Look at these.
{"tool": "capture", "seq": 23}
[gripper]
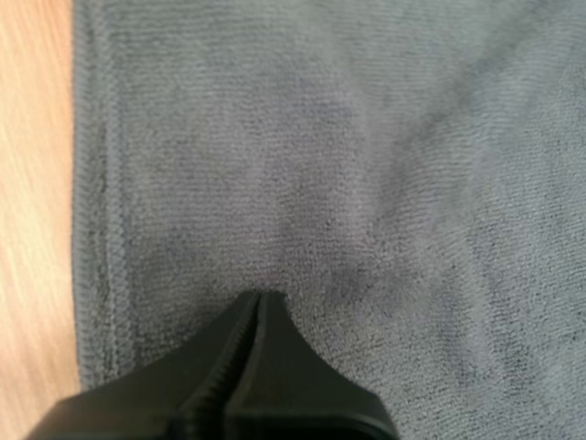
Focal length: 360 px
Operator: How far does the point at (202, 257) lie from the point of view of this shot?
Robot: 0.121 m
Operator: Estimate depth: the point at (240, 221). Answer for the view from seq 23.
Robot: 0.125 m
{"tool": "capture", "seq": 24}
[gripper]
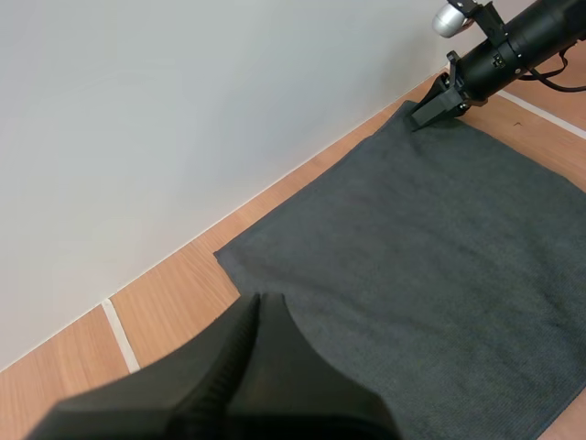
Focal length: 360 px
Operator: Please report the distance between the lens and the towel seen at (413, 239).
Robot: 0.420 m
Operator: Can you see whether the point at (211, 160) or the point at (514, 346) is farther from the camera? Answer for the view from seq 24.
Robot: the point at (211, 160)
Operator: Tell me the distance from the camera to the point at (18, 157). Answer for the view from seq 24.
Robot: 0.283 m
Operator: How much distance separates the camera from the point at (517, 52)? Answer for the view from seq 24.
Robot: 0.361 m
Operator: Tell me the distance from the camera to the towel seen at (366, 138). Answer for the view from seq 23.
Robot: 0.140 m
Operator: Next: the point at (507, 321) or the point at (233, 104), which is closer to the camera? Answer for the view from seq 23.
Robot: the point at (233, 104)
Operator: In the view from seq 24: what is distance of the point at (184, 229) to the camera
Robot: 0.458 m
